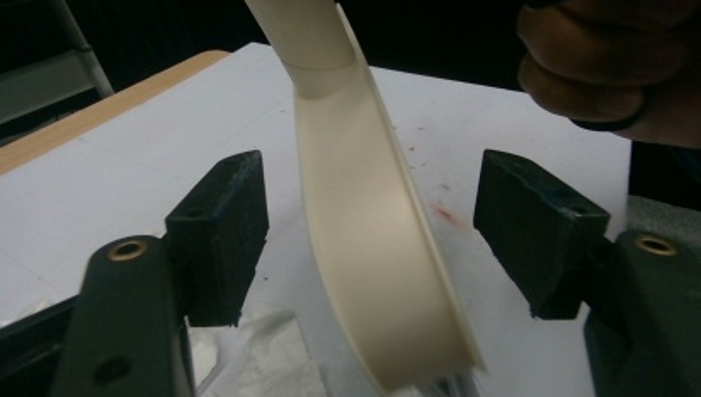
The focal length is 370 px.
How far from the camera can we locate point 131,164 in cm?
34.6

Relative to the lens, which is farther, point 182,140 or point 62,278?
point 182,140

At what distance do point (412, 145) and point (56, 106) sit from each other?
66.86 inches

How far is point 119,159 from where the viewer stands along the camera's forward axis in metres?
0.35

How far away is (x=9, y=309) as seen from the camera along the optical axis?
9.23 inches

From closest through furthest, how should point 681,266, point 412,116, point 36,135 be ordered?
point 681,266, point 412,116, point 36,135

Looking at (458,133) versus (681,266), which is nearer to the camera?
(681,266)

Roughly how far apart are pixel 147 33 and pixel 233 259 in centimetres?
181.7

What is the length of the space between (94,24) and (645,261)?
6.195ft

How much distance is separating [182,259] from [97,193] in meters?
0.30

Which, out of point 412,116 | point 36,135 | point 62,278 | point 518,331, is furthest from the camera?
point 36,135

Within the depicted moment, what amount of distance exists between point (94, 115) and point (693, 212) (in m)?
1.39

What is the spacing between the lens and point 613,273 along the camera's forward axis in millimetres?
72

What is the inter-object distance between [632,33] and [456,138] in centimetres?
24.6

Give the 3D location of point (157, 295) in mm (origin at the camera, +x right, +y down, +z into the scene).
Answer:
(-33, 17, 64)

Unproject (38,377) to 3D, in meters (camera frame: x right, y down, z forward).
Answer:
(-0.053, 0.030, 0.062)

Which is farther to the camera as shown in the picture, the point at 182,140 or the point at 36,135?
the point at 36,135

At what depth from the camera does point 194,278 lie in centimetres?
7.9

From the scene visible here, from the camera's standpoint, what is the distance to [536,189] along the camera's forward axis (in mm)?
85

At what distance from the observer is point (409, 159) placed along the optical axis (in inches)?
13.21

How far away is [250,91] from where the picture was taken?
17.74 inches

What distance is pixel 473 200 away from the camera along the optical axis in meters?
0.29

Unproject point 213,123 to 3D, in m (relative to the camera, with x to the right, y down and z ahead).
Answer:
(-0.147, -0.080, 0.397)
